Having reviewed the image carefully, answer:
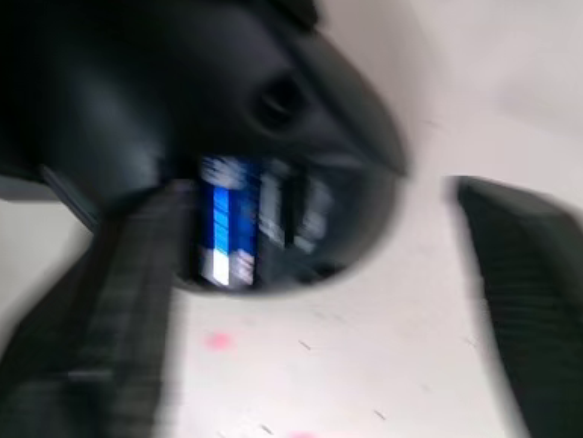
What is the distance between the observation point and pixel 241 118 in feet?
0.311

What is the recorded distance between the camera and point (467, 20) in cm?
10.7

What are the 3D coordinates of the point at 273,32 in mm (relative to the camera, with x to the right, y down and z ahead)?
(-3, -29, 90)

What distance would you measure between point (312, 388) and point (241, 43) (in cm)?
8.9

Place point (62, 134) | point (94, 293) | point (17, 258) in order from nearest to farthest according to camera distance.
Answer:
point (94, 293) < point (62, 134) < point (17, 258)

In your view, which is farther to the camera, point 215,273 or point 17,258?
point 17,258

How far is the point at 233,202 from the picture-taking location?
0.103 metres

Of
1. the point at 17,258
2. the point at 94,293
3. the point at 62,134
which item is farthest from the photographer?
the point at 17,258

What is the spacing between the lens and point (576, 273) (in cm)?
7.4

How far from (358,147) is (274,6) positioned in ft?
0.085

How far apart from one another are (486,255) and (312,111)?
0.037 meters

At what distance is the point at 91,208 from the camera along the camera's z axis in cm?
10.6

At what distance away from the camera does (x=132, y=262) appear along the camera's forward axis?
8.3 centimetres

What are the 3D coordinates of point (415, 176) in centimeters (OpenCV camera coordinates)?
(2.5, -0.9, 12.0)

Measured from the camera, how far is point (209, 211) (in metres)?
0.104

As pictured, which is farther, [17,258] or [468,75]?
[17,258]

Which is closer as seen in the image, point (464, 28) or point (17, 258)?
point (464, 28)

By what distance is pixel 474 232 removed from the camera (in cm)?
10.4

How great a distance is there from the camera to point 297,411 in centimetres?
15.1

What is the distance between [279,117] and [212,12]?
19mm

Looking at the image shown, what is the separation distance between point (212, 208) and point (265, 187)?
0.010 metres

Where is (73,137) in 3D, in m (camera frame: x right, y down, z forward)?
(-0.037, -0.014, 0.099)

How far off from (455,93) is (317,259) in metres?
0.041
